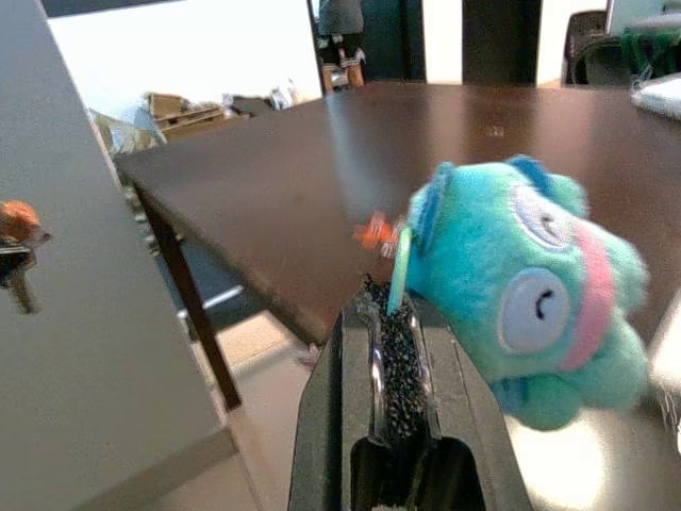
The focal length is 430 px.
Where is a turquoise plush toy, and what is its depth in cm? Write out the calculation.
Location: (532, 287)
Opposite edges: (418, 189), (644, 389)
Apparent size = sqrt((644 - 418)**2 + (389 - 189)**2) = 302 px
Actual size ~ 8.1 cm
Depth = focal length * actual size / apparent size = 430 * 8.1 / 302 = 11.5 cm
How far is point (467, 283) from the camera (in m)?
0.11
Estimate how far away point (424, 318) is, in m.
0.10
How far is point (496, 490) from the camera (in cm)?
6.0
